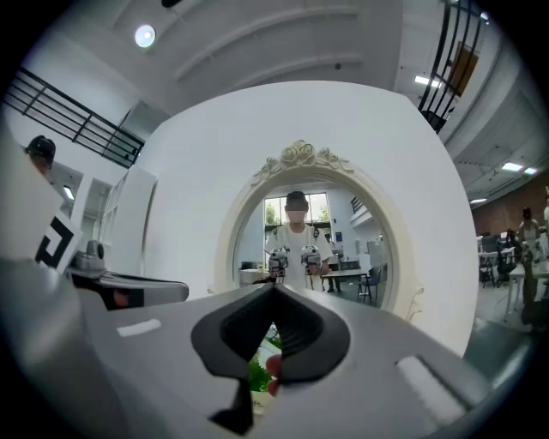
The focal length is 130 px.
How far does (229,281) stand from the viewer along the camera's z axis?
1.148ft

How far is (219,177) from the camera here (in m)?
0.446

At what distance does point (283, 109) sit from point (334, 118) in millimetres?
234

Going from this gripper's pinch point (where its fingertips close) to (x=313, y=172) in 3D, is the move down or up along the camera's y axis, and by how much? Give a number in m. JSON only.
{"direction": "up", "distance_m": 0.188}

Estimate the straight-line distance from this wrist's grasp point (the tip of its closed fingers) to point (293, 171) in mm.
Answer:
327

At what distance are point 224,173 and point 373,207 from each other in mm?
487

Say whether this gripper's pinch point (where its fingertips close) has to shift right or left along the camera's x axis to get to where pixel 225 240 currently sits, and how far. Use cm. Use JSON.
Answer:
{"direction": "left", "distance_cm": 14.1}

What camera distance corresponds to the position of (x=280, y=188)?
1.266 ft

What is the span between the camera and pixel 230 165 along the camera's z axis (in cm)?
44.5

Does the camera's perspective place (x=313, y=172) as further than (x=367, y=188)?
Yes

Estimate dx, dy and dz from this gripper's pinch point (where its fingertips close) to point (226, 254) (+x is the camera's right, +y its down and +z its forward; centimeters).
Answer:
(-13.6, 5.0, 25.3)

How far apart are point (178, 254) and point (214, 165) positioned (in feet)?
1.240

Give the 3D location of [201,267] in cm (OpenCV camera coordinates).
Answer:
(-24.4, 15.9, 38.1)

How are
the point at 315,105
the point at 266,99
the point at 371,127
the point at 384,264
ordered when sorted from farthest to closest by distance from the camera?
the point at 266,99 > the point at 315,105 > the point at 371,127 > the point at 384,264

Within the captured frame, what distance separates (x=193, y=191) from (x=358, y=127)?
67.1 cm

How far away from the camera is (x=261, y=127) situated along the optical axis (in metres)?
0.466

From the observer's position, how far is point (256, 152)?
427 millimetres

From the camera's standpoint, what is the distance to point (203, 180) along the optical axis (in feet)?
1.542

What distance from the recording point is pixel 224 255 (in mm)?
361

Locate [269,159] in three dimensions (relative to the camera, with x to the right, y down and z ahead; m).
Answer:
(-0.015, -0.181, 0.369)

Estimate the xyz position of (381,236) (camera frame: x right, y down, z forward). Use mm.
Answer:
(270, 43, 274)

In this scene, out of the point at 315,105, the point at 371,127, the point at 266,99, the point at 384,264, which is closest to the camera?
the point at 384,264

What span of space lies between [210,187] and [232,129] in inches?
12.08

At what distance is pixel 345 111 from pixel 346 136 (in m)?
0.169

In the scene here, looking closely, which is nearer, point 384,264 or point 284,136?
point 384,264

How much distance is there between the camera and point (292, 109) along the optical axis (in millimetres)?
458
